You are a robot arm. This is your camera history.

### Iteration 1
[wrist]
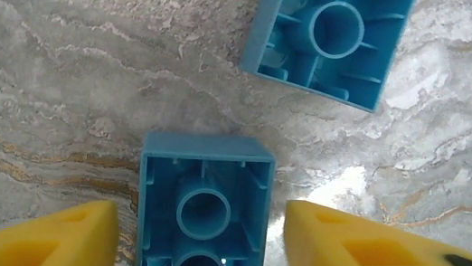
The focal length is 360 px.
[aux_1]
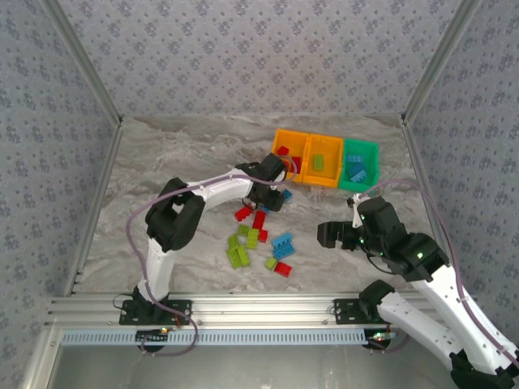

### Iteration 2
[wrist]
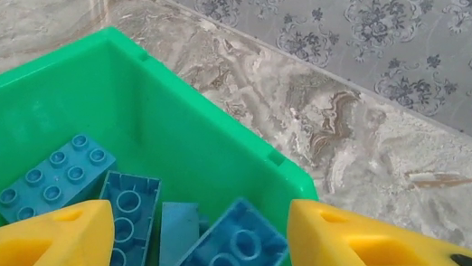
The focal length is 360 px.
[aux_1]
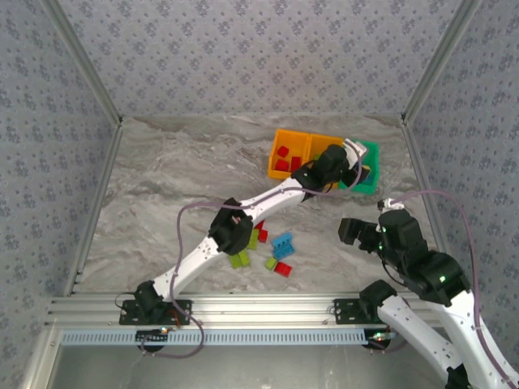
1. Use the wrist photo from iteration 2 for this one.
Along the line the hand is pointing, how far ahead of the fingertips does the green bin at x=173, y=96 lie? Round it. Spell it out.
Nine centimetres
